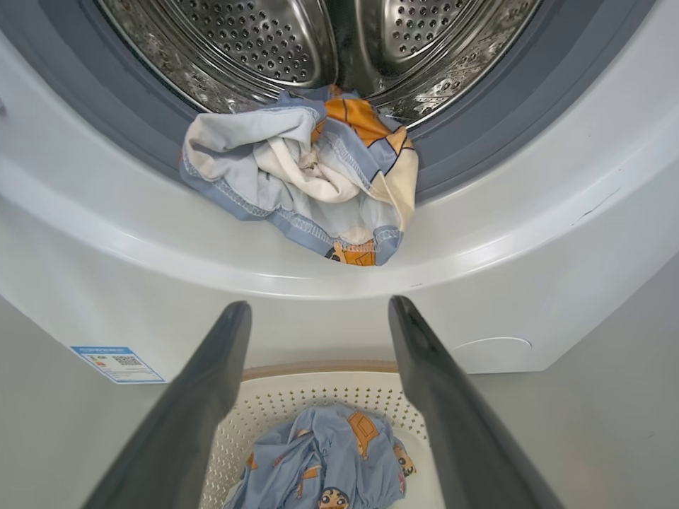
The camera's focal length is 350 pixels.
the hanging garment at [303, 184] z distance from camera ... 20 centimetres.
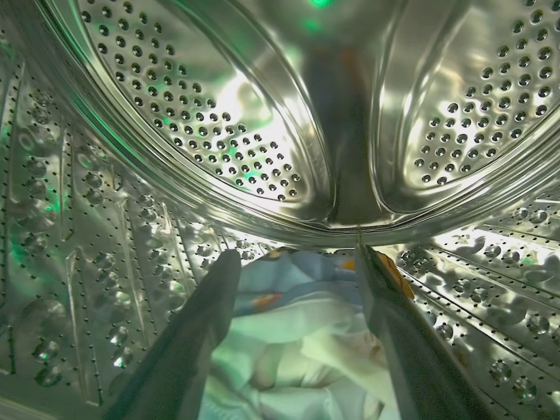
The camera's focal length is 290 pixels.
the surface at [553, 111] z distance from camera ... 21 centimetres.
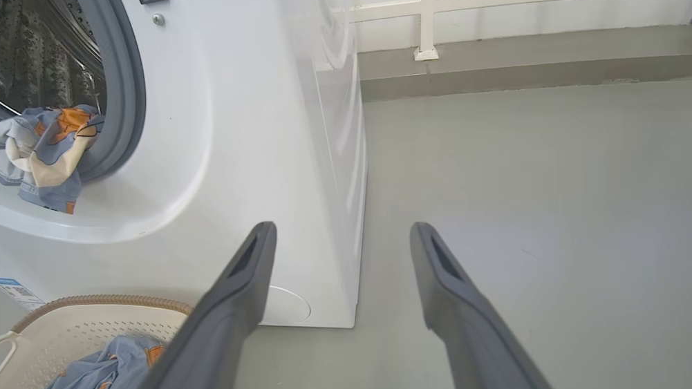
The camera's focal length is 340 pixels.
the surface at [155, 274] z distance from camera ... 43 centimetres.
